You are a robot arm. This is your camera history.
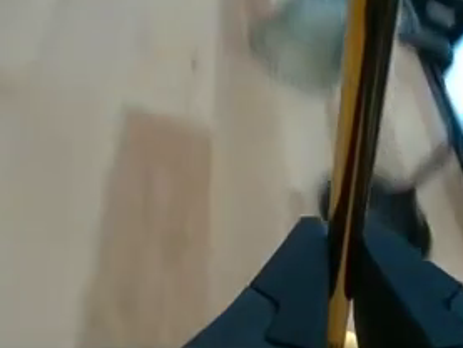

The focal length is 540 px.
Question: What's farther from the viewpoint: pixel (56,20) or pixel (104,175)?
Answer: Pixel (56,20).

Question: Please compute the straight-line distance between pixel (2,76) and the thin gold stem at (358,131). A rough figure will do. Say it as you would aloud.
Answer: Nine inches.

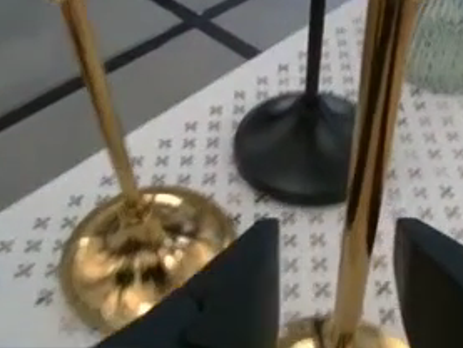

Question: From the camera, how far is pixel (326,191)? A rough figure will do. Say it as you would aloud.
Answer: Nine inches.

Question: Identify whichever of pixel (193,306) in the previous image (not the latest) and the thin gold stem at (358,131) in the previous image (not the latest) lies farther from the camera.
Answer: Pixel (193,306) in the previous image (not the latest).

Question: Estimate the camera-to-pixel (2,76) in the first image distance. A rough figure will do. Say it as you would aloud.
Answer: Ten inches.

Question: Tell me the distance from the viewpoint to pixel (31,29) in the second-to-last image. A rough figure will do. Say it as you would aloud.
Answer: Eleven inches.

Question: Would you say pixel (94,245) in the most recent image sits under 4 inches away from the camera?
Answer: No.

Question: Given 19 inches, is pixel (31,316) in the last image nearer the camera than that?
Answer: Yes.

